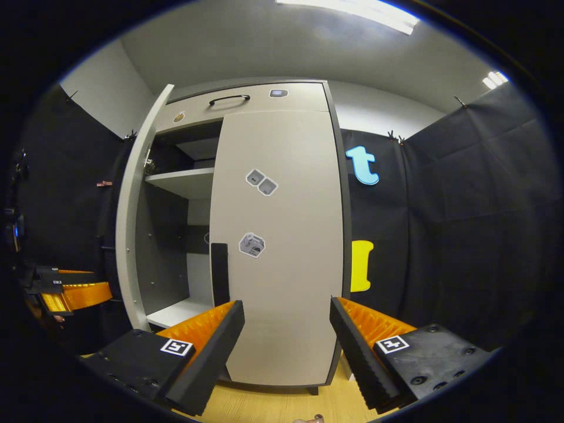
The cabinet at (x=247, y=97) and the spot at (x=366, y=97) differ in depth, and the closer of them is the cabinet at (x=247, y=97).
Measured from the camera, the farther of the spot at (x=316, y=308) and the spot at (x=370, y=164) is the spot at (x=370, y=164).
Between the spot at (x=395, y=305) and the spot at (x=335, y=143), the one closer to the camera is the spot at (x=335, y=143).
The depth of the spot at (x=178, y=212) is 58 centimeters.
